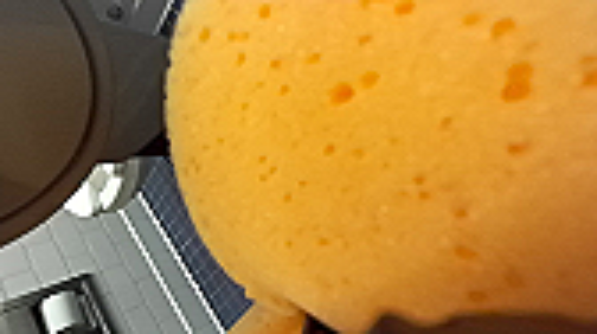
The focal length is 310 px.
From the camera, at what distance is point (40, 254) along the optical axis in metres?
0.974

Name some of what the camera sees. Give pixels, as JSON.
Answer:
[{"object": "sponge", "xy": [382, 161]}]

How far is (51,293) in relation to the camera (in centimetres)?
91.4

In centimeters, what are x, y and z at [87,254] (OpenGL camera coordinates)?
(-69.3, -28.8, -105.4)

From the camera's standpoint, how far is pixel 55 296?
0.868 metres

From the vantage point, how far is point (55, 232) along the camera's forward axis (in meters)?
1.045

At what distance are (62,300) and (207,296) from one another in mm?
444

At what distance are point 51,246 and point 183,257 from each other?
0.418 metres

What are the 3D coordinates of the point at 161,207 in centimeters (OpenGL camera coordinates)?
(-50.1, -14.9, -121.0)

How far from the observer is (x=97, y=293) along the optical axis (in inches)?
39.19

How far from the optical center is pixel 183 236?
1.165 metres

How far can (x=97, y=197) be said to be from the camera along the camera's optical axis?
0.694 meters

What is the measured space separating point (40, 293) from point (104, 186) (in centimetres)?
49.9

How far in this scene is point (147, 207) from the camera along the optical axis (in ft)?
4.109
